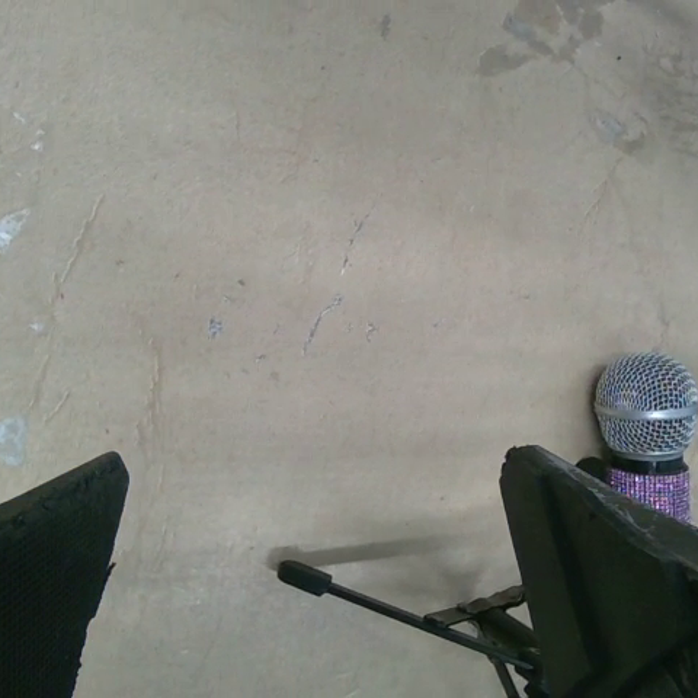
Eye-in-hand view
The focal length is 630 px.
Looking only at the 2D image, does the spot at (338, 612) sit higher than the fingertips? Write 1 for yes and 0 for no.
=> 0
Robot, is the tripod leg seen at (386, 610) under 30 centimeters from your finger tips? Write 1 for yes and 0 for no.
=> 1
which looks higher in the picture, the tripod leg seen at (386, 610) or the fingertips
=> the fingertips
